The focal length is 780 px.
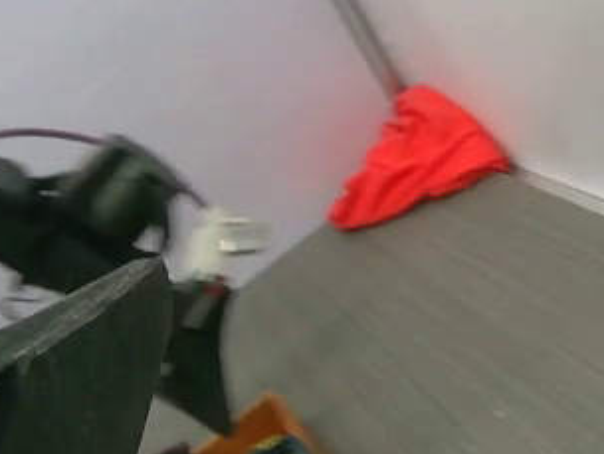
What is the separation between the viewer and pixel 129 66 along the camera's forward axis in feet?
3.126

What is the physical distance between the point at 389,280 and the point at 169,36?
0.400 metres

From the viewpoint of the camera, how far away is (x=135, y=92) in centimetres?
96.4

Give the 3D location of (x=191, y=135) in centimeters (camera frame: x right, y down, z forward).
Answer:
(-13.6, -11.6, 99.9)

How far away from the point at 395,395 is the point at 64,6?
574mm

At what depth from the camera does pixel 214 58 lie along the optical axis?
980mm

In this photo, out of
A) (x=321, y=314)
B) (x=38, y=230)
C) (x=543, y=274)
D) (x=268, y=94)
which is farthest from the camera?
(x=268, y=94)

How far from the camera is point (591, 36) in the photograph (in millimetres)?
596

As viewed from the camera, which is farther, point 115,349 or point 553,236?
point 553,236

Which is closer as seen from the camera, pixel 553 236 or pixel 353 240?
pixel 553 236

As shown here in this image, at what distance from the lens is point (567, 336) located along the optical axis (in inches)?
24.70

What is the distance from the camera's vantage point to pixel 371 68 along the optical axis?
1043 millimetres

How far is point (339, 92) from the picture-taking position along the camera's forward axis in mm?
1042

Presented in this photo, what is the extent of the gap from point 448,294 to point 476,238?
3.18 inches

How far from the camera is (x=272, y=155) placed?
40.84 inches

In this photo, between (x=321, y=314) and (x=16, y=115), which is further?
(x=16, y=115)

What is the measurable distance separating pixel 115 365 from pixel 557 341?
56.2 cm

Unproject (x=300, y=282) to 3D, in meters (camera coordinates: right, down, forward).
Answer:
(0.000, 0.065, 0.943)

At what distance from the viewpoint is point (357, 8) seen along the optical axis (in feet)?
3.274

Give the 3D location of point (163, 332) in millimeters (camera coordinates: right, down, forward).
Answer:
(-25, 19, 151)

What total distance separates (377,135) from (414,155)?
149 mm

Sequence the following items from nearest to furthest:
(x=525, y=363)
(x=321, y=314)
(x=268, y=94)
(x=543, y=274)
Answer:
(x=525, y=363) < (x=543, y=274) < (x=321, y=314) < (x=268, y=94)

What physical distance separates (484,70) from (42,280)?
0.481 metres
